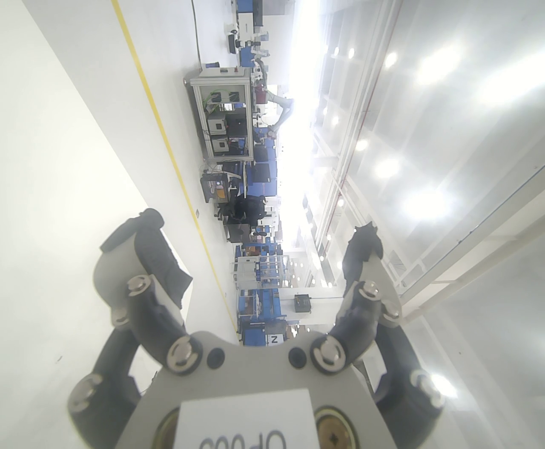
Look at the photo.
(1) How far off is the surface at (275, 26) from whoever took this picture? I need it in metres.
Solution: 4.3
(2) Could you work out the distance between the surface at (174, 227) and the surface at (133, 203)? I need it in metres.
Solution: 1.8
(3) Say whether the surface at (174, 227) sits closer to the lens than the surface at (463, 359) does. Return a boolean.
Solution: True
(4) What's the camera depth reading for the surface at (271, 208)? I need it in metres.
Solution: 4.8
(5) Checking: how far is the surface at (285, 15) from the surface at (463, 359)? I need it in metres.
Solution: 8.8
